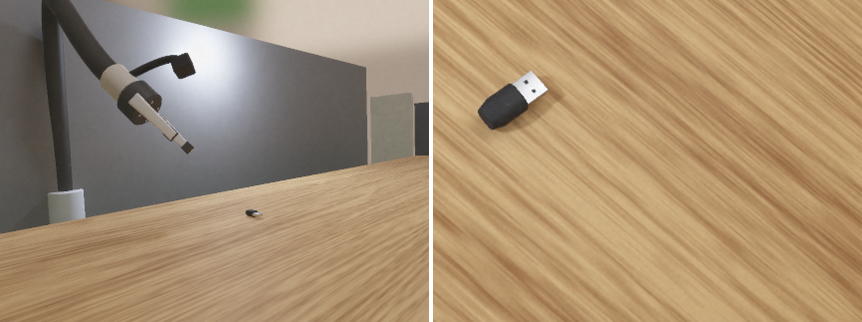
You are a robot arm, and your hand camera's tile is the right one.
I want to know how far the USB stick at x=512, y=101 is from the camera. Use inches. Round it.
10 in

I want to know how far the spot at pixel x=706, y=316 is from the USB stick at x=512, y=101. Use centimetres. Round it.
13 cm

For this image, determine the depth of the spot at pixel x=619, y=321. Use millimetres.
244 mm

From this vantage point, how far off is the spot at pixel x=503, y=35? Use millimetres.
267 mm

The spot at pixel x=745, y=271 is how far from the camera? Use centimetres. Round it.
27 cm

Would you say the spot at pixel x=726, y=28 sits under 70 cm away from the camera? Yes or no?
yes

